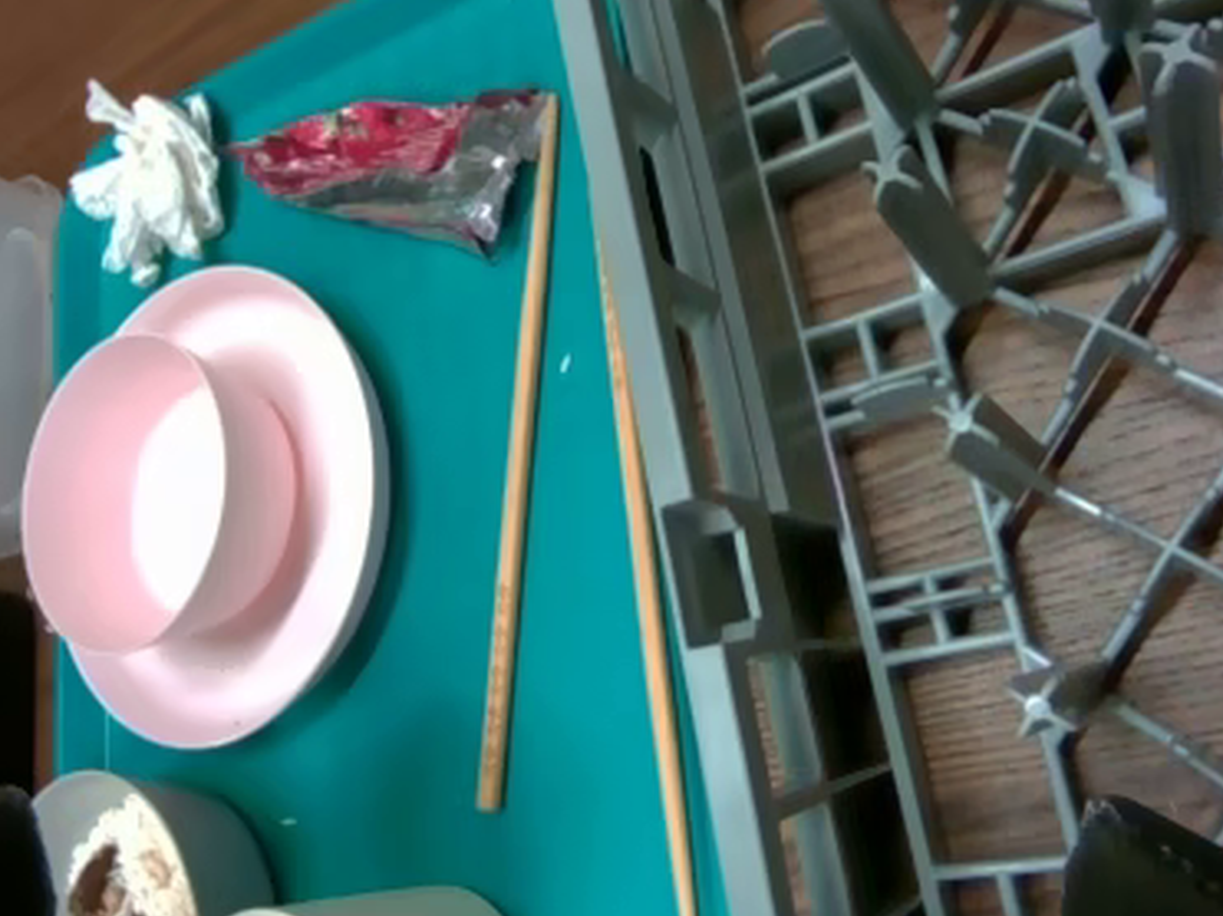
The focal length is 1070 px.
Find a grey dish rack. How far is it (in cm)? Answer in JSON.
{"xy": [710, 140], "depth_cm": 28.2}
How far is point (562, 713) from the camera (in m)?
0.337
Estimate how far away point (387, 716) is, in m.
0.374
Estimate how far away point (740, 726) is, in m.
0.205
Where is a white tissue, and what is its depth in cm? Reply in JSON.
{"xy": [146, 189], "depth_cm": 44.4}
